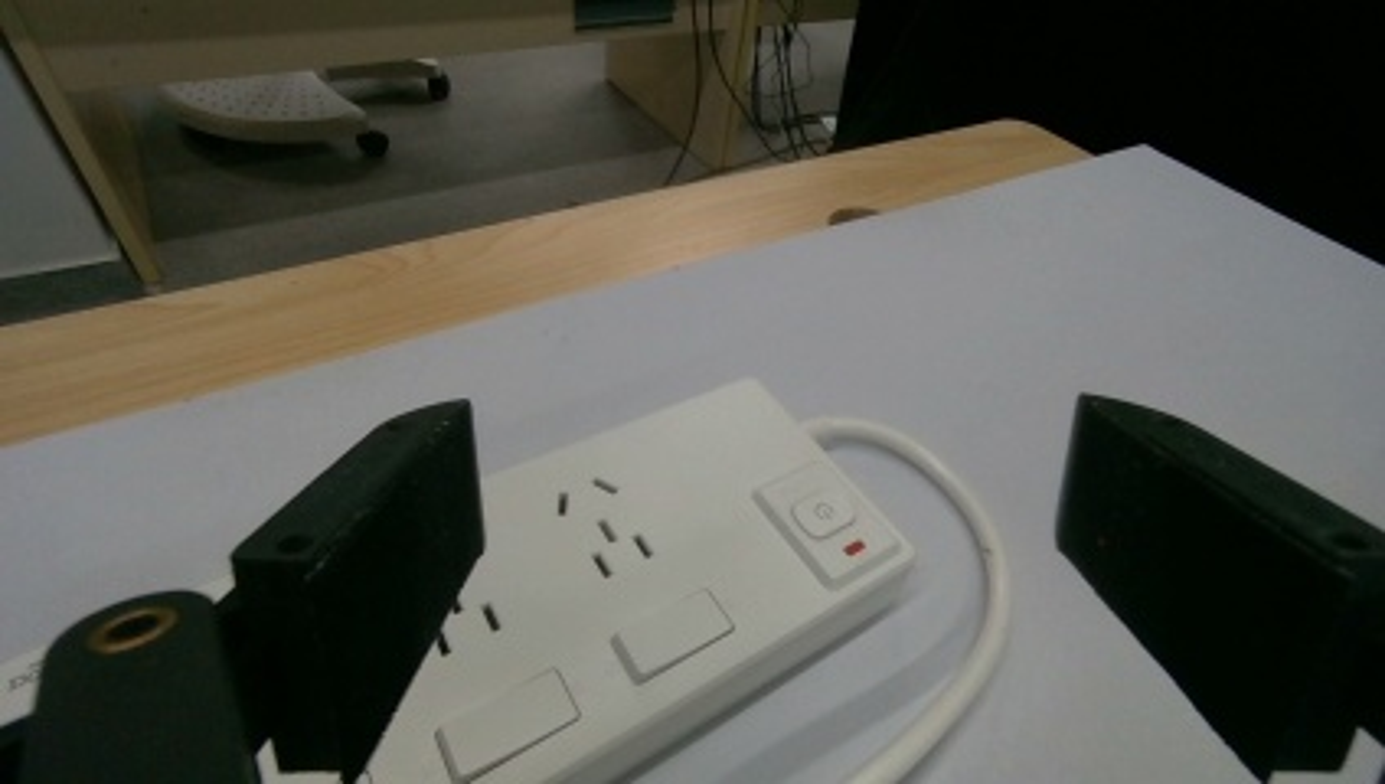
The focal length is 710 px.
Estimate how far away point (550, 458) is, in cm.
21.6
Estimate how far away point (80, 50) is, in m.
1.002
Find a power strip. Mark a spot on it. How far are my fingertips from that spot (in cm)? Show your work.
Where the fingertips would meet: at (753, 439), depth ≈ 11.4 cm
Power strip: at (694, 553), depth ≈ 19.8 cm
Ahead = object depth - fingertip depth = 19.8 - 11.4 = 8.4 cm
Right of the fingertips ≈ -0.9 cm
Down from the fingertips ≈ 3.8 cm
Total distance = √(ahead² + right² + down²) = √(8.4² + (-0.9)² + 3.8²) = 9.3 cm
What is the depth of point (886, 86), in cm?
118.8
